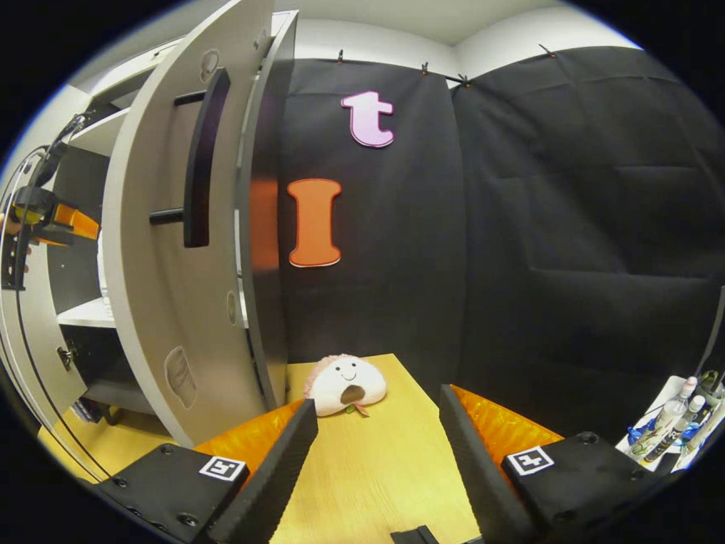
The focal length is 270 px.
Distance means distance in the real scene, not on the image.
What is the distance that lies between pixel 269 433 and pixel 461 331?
987mm

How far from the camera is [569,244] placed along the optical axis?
2.105ft

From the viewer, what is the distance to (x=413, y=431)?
481 millimetres

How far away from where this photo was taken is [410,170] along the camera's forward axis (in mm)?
881

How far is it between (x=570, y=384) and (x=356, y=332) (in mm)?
771

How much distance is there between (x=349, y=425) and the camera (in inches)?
20.07

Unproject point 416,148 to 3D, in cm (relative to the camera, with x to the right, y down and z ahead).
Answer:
(19.8, -52.9, 88.4)

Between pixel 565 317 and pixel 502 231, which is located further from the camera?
pixel 502 231

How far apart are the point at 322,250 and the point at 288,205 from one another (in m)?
0.195

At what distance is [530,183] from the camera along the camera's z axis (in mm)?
735

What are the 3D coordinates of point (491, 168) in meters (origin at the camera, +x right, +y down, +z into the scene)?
(0.480, -0.450, 0.846)

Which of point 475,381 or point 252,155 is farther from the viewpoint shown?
point 475,381

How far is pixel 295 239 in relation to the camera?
31.19 inches

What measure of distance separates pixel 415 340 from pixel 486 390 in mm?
385

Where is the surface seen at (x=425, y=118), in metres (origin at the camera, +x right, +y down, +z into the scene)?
(0.245, -0.711, 0.889)

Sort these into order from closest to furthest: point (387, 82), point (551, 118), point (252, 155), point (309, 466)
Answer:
point (252, 155) < point (309, 466) < point (551, 118) < point (387, 82)

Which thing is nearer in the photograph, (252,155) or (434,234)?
(252,155)

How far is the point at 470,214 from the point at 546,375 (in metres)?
0.720

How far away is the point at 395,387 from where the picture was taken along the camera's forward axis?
26.81 inches

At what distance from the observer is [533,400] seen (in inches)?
27.39

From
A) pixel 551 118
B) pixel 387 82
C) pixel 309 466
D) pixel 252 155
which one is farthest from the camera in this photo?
pixel 387 82

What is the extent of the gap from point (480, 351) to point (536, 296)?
0.325m

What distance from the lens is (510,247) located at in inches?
32.08
